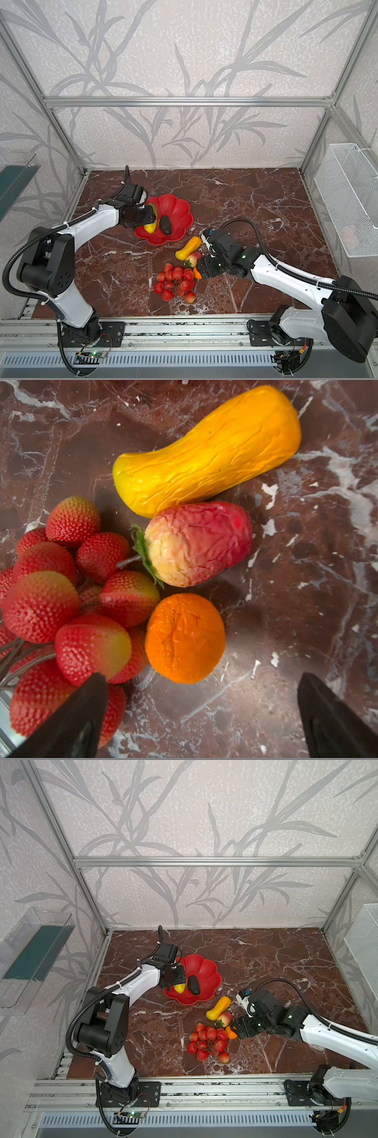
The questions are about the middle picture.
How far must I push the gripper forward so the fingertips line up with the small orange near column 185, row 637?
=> 3.9 cm along the approach axis.
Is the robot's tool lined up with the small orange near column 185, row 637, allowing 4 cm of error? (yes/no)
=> Yes.
